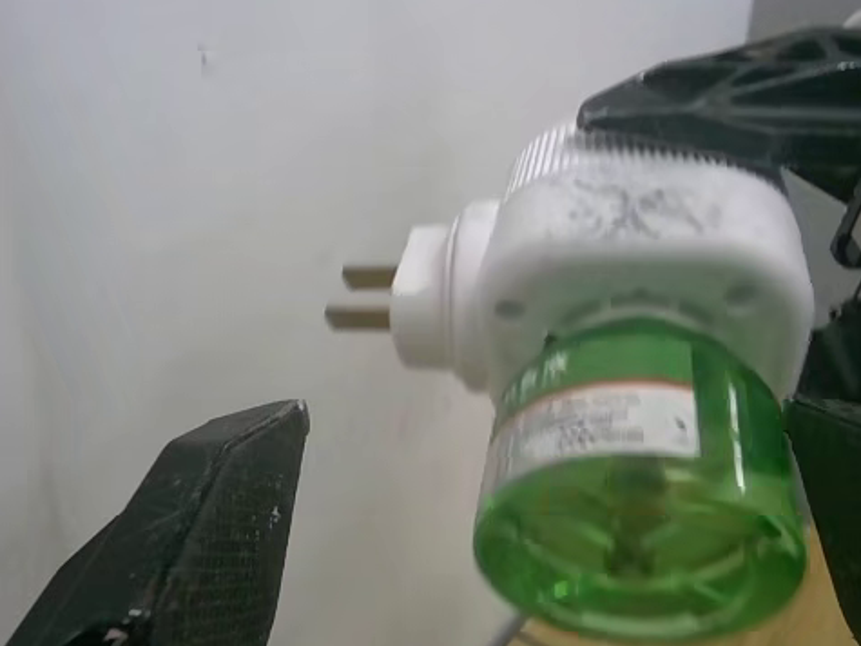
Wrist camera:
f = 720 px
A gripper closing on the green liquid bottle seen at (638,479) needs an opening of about 1.5 inches.
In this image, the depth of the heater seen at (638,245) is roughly 3.5 inches.
